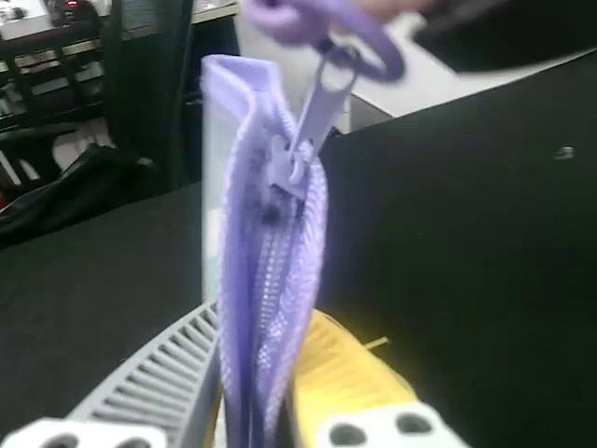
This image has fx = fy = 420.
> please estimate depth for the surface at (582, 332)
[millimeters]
288
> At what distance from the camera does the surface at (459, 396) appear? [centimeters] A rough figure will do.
27
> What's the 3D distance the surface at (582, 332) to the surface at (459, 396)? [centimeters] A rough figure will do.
10
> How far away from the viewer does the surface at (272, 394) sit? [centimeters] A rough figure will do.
9
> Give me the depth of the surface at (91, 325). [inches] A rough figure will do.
15
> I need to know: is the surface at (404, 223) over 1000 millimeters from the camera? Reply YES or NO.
NO
